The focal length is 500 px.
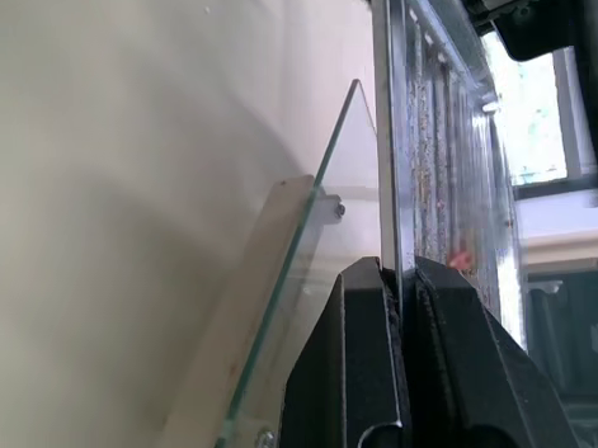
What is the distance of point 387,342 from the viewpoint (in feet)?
0.211

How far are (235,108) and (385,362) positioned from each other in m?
0.225

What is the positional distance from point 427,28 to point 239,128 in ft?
0.470

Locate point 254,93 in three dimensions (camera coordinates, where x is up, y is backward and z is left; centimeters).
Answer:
(7.3, -28.7, 2.5)

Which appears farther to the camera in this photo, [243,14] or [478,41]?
[243,14]

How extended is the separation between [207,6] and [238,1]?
3.1 cm

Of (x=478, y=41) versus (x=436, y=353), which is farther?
(x=478, y=41)

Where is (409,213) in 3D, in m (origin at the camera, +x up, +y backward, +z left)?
(0.002, -0.084, -0.019)

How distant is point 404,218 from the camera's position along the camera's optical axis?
82mm

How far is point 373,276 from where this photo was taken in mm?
80

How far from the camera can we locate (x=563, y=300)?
326 mm

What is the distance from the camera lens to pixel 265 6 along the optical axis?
315mm

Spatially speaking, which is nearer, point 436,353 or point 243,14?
point 436,353

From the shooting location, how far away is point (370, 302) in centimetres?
7.2

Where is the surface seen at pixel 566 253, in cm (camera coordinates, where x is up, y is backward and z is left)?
(-1.8, -30.6, -16.8)

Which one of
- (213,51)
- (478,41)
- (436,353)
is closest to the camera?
(436,353)

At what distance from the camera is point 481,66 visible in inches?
6.87

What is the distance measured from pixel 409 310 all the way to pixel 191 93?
0.633 ft

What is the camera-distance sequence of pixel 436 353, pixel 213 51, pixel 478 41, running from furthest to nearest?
pixel 213 51
pixel 478 41
pixel 436 353

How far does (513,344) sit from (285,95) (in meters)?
0.266

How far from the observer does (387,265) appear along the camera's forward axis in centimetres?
8.0

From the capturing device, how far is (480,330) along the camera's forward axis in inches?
2.60
